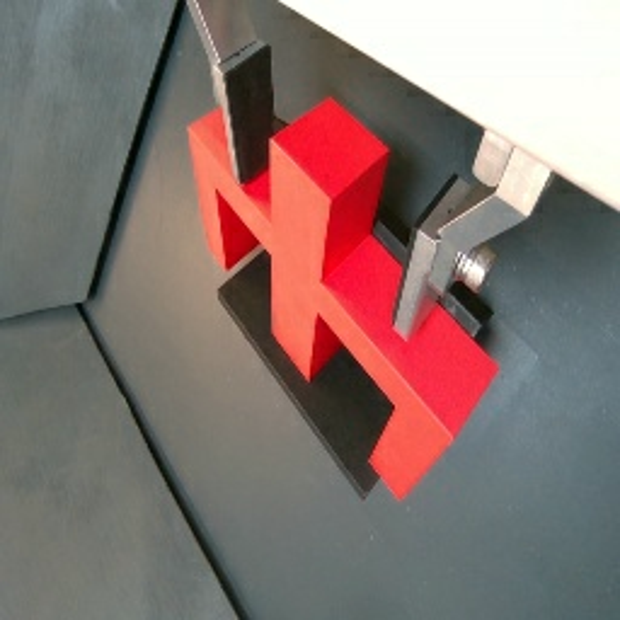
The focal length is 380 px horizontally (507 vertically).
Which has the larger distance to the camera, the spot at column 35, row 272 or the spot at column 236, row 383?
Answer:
spot at column 35, row 272
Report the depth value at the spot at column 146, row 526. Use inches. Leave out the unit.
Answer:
11.6
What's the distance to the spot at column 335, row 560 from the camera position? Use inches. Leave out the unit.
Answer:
9.3
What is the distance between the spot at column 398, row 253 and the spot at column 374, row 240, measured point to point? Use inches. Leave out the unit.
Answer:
0.4
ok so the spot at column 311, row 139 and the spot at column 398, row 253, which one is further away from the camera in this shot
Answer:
spot at column 398, row 253
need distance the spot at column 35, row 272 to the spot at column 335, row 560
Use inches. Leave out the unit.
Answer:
12.4
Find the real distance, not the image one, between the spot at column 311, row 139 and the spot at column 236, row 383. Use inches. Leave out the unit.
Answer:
6.7
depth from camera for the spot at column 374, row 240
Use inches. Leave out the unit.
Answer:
6.3
